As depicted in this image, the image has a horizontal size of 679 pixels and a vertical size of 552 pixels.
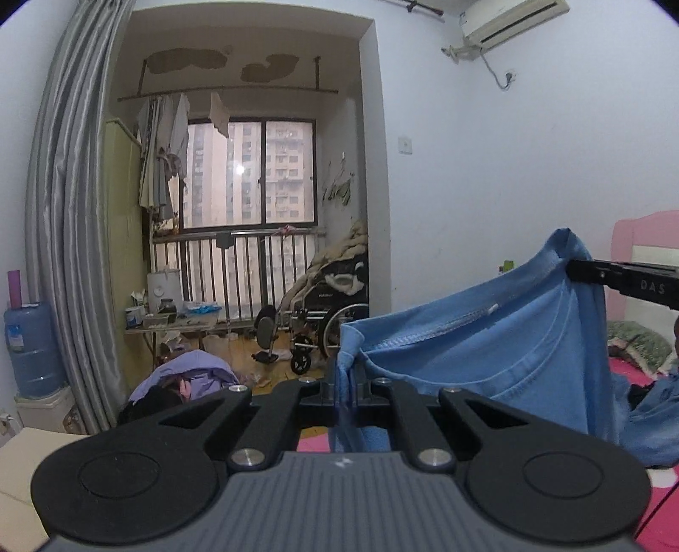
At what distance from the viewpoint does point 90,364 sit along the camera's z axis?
3.489 feet

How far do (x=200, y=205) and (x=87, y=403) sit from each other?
6.772 feet

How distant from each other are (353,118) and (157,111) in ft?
4.888

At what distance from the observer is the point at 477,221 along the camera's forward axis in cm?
166.7

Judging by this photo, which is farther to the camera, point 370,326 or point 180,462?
point 370,326

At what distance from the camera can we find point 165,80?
1963mm

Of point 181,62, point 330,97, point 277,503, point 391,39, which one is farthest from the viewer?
point 330,97

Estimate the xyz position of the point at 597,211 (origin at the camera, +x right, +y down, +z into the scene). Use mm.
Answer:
(1170, -368, 1063)

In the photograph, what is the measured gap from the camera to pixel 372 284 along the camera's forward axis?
1.802 m

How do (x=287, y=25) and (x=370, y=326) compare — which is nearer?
(x=370, y=326)

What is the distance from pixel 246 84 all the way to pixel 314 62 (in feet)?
2.212

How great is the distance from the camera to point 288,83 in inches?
91.89

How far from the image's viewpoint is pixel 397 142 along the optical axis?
148.2 cm

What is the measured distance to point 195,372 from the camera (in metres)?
0.818

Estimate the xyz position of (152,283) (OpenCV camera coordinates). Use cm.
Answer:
(-118.8, -5.2, 173.0)

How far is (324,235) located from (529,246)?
77.42 inches

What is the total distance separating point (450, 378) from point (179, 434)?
14.4 cm

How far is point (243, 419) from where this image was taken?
8.0 cm

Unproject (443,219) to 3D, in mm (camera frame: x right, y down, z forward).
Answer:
(543, -388, 1608)

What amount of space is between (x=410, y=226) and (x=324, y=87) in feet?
5.628

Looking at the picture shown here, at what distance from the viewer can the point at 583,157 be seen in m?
1.070

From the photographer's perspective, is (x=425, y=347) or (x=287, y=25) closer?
(x=425, y=347)

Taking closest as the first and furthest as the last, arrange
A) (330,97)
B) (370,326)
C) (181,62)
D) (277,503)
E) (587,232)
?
(277,503), (370,326), (587,232), (181,62), (330,97)
